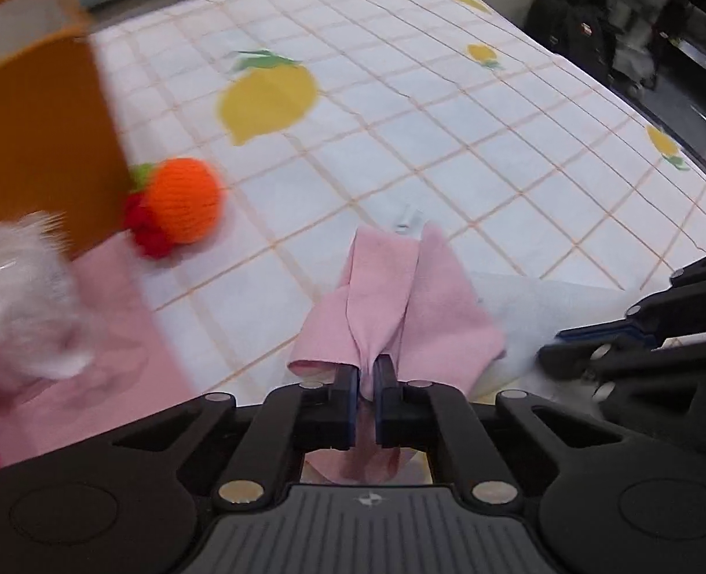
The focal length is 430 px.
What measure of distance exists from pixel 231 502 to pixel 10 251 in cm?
13.4

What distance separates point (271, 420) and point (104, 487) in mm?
38

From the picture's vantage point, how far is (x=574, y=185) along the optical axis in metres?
0.267

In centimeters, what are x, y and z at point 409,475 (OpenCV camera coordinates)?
(2.0, 7.0, 14.8)

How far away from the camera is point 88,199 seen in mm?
183

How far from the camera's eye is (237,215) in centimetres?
22.7

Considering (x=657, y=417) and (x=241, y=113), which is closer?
(x=657, y=417)

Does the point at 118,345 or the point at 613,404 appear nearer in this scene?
the point at 613,404

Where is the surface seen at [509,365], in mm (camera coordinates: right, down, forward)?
(73, 37, 191)

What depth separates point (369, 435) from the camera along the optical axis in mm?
138

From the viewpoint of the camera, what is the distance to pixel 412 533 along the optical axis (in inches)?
2.11

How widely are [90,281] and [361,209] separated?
0.153 metres

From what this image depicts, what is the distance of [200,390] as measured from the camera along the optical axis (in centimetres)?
17.7

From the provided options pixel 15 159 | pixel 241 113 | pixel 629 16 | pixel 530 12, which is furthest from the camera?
pixel 629 16

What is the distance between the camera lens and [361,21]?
1.193ft

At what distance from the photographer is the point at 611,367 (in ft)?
0.430

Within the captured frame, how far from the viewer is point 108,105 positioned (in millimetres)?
158

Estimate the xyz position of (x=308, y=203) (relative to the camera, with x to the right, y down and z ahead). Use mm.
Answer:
(-24, -46, 235)

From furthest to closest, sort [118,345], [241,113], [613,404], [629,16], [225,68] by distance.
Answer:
[629,16]
[225,68]
[241,113]
[118,345]
[613,404]

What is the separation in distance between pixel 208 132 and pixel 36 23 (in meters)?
0.197

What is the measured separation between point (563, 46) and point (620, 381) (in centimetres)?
80.7

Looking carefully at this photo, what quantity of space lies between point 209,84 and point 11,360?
240 millimetres
